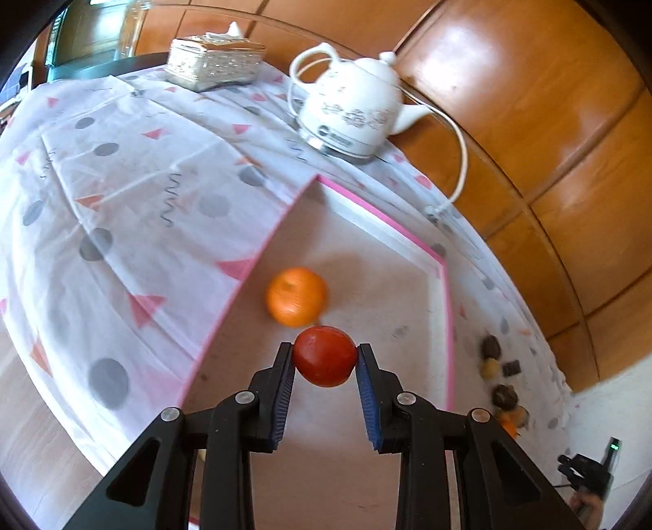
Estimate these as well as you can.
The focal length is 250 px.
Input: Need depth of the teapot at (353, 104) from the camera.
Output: approx. 28.2 centimeters
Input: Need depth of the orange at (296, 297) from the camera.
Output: approx. 15.1 centimeters
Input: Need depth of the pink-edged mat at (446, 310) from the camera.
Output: approx. 23.9 centimeters
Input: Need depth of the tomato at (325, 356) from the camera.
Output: approx. 10.4 centimeters
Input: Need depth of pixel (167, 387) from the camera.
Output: approx. 11.6 centimeters
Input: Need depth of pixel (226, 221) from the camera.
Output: approx. 19.9 centimeters
